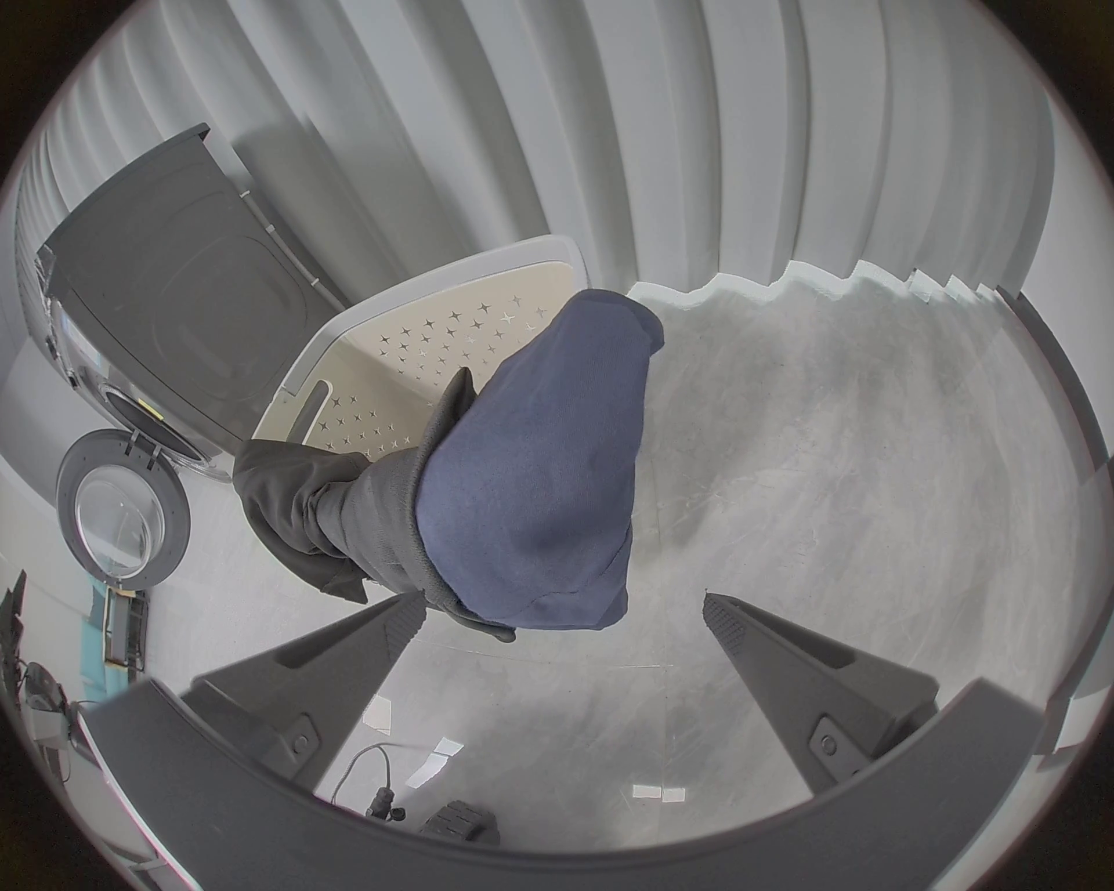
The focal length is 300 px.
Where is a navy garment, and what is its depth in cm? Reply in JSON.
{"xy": [524, 506], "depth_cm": 11.1}
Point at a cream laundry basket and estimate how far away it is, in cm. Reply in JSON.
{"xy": [365, 385], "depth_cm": 40.1}
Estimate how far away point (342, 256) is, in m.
0.554
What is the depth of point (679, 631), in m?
0.346
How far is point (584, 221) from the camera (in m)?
0.523
